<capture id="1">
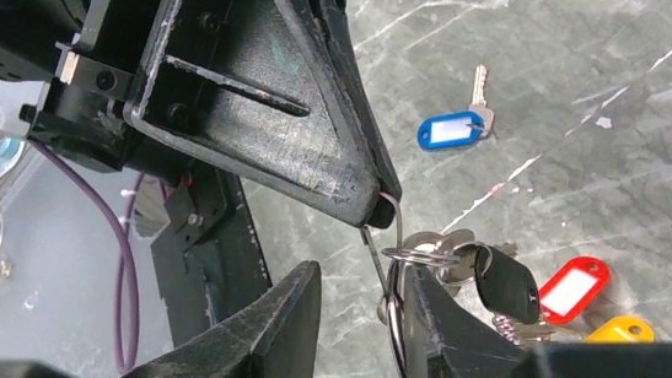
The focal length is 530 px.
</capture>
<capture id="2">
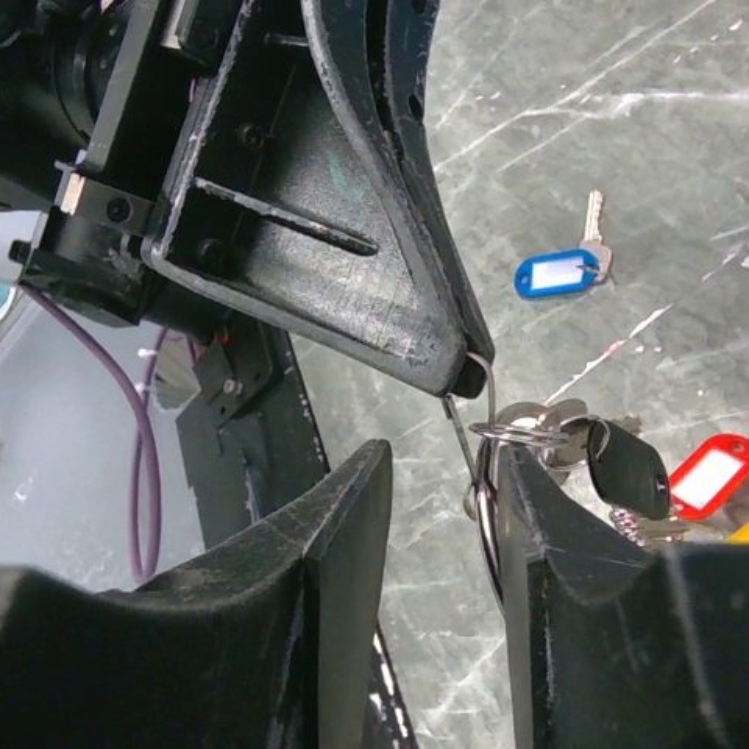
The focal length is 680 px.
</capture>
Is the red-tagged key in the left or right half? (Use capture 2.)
right
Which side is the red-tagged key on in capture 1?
right
